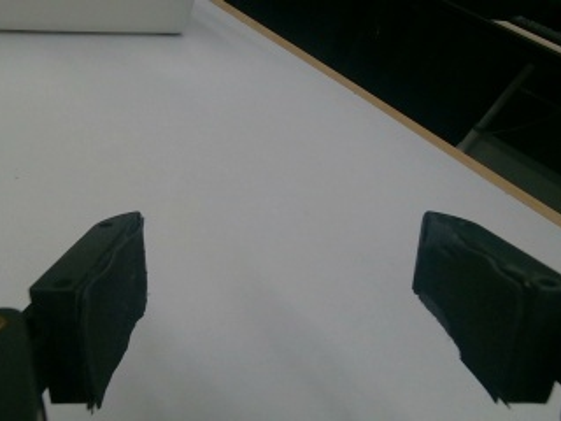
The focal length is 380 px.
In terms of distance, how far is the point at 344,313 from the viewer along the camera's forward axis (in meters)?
0.207

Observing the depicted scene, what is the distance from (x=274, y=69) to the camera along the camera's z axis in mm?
438

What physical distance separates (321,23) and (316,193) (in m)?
1.420

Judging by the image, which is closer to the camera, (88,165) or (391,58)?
(88,165)

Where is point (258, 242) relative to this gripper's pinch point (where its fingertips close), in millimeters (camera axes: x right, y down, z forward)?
(-12, 12, 108)

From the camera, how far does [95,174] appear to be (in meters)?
0.210

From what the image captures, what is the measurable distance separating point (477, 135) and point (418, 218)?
4.986 ft

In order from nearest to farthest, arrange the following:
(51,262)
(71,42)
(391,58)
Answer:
(51,262)
(71,42)
(391,58)

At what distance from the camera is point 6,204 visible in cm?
17.3

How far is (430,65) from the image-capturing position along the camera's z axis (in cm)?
185.4

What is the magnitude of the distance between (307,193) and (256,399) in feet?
0.506

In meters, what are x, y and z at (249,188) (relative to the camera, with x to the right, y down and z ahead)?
(-0.021, -0.015, 0.256)

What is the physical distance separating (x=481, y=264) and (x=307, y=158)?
0.793ft

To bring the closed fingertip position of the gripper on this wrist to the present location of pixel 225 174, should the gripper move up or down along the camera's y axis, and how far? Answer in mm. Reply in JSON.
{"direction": "up", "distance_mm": 31}

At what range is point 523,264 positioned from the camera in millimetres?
75

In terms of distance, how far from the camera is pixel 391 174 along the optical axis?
34.9 cm

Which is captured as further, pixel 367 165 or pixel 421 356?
pixel 367 165

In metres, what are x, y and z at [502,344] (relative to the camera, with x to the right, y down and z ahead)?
(0.041, 0.025, 0.074)

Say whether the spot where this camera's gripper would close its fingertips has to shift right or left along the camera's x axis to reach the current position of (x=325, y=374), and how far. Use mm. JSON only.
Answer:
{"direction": "right", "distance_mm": 21}

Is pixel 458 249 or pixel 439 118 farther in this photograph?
pixel 439 118

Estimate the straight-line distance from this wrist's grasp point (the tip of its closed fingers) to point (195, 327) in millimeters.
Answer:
79

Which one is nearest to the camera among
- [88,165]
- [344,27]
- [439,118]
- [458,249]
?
[458,249]

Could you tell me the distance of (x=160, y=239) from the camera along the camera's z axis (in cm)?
19.5

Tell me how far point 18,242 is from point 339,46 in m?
1.550

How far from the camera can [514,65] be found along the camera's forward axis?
1.520 metres

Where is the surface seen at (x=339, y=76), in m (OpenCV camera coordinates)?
(0.085, -0.197, 0.570)

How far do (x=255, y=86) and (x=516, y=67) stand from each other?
1.516 metres
